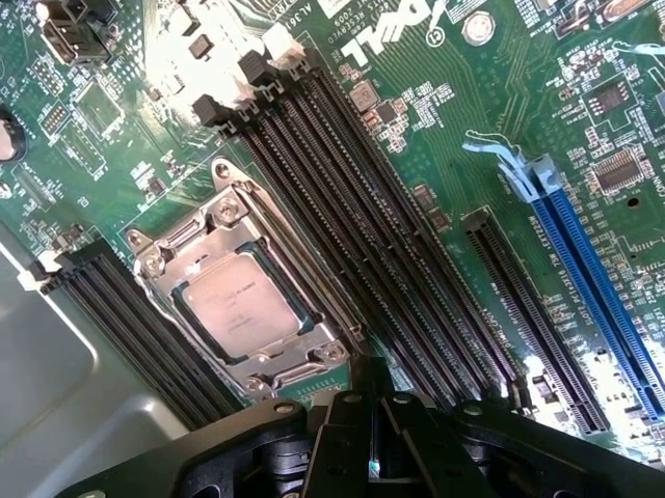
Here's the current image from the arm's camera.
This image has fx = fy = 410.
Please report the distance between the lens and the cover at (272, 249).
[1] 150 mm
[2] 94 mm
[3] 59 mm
[1] 150 mm
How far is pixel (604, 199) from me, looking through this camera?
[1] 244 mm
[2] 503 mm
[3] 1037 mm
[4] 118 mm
[4] 118 mm
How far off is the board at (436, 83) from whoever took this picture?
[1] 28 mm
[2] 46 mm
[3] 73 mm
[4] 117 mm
[4] 117 mm
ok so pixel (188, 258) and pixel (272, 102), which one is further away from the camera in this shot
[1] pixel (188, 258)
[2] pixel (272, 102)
[1] pixel (188, 258)
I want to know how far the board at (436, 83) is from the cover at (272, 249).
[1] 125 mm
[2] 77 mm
[2] 77 mm
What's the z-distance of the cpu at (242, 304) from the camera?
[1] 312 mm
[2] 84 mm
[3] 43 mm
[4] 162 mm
[4] 162 mm
